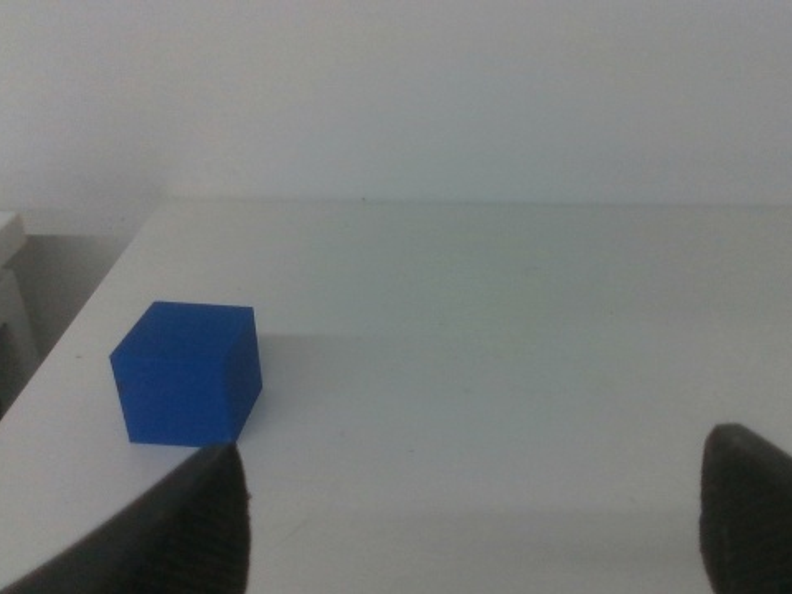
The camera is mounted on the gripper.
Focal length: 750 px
Input: gripper aperture needed for the blue cube near (183, 357)? Report lengths in m.
Output: Approximately 0.072 m
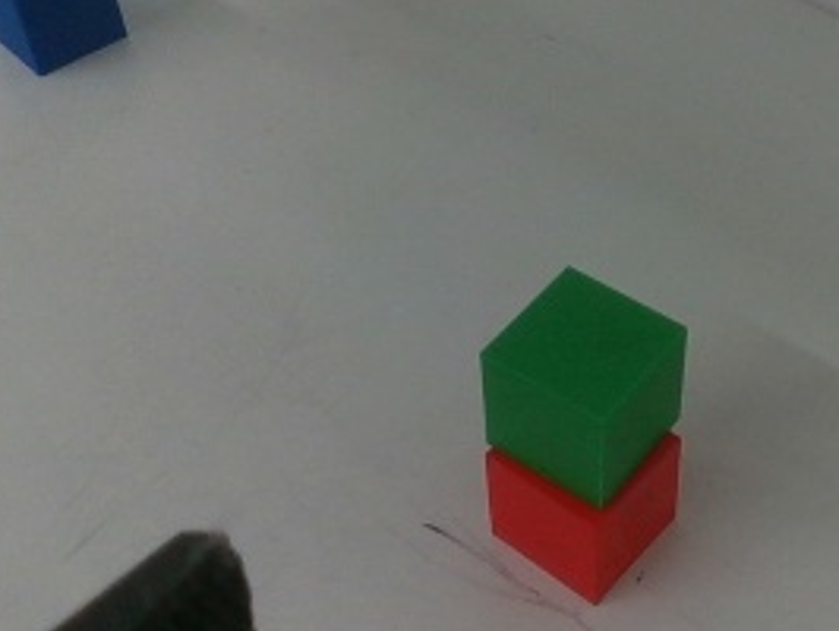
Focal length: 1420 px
Input: gripper aperture needed for the green cube near (581, 364)? Report lengths in m.
Output: Approximately 0.064 m
